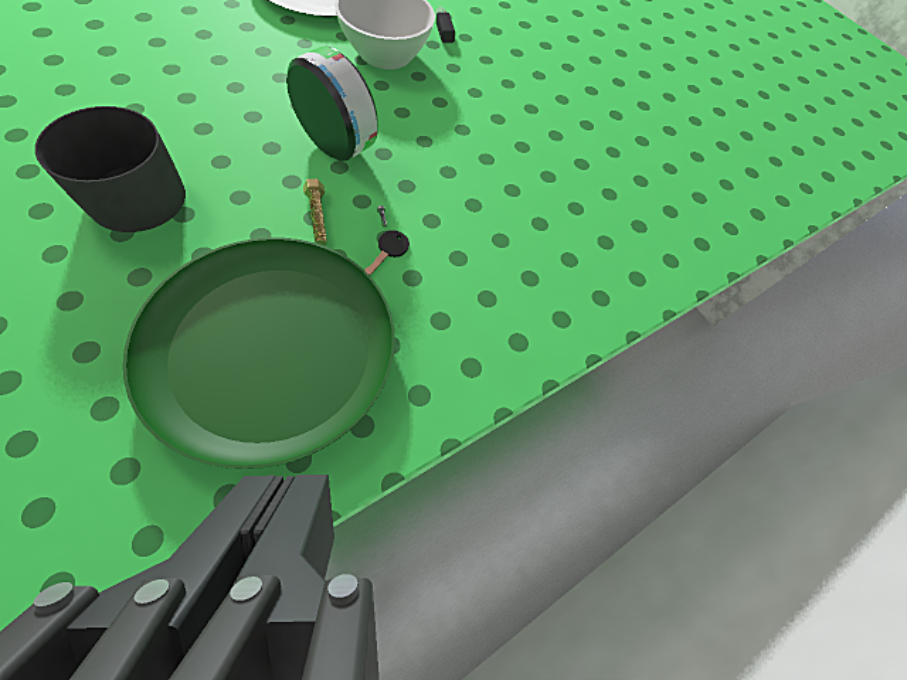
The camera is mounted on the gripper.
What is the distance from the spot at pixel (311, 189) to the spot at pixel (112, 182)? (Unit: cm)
Approximately 13.8cm.
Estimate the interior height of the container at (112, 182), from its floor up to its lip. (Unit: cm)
Approximately 5.3cm.
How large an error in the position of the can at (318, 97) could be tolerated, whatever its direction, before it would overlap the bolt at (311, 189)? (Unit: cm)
Approximately 3.1cm.
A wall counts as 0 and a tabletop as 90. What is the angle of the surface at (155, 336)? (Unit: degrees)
Approximately 56 degrees.
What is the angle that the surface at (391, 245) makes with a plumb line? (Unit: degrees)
Approximately 89 degrees.
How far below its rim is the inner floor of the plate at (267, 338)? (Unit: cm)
Approximately 1.7cm.
